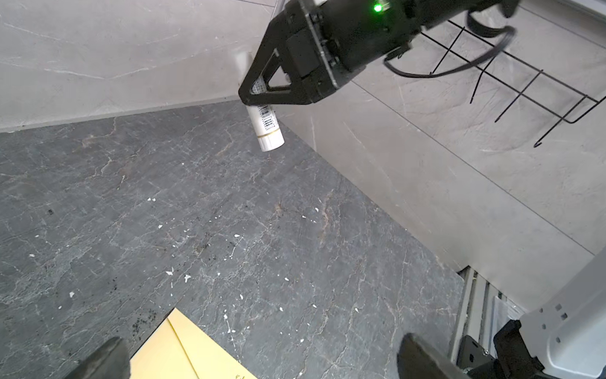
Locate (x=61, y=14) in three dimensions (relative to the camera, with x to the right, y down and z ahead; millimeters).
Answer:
(-370, -251, 391)

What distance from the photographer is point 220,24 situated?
648 millimetres

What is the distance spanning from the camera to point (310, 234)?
0.558 meters

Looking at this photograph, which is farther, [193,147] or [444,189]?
[444,189]

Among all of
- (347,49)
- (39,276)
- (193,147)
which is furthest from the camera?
(193,147)

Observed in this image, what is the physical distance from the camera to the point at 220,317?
365mm

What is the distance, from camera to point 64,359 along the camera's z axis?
25.9cm

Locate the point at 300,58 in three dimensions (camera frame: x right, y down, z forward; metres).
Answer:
(-0.004, -0.092, 0.216)

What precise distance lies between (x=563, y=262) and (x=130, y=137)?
0.884 metres

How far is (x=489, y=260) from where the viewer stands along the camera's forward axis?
713 millimetres

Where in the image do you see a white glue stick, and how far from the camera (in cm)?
(266,126), 29.5 cm

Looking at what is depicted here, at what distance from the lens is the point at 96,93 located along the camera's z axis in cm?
50.1

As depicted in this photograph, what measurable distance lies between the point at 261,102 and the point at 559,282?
0.726m

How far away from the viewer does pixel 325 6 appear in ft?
0.694

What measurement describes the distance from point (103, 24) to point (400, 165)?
685mm

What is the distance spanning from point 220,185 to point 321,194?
0.787 ft

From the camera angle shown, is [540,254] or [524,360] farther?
[540,254]

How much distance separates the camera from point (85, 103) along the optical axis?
49.3 centimetres
